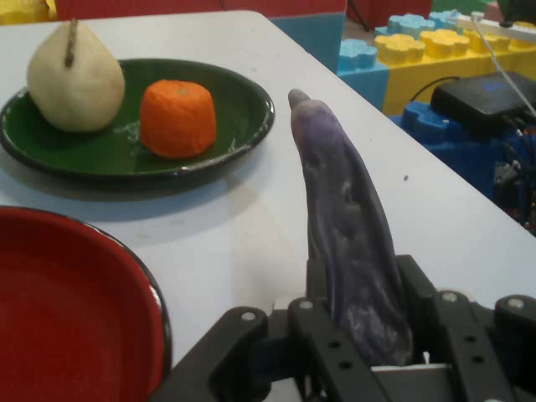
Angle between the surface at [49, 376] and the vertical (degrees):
89°
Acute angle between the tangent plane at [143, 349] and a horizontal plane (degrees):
63°
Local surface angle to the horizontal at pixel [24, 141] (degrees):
48°
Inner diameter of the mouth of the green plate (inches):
8.0 in
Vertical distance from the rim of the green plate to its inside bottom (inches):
1.2 in
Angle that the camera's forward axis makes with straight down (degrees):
54°
